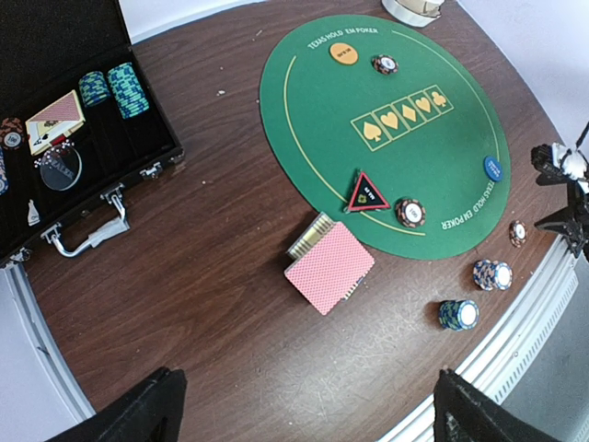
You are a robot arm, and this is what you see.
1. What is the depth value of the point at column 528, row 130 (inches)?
22.0 inches
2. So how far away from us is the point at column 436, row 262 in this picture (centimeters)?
41.9 centimeters
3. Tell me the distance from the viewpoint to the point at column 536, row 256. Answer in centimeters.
47.6 centimeters
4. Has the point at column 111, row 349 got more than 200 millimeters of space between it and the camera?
Yes
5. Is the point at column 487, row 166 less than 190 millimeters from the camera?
No
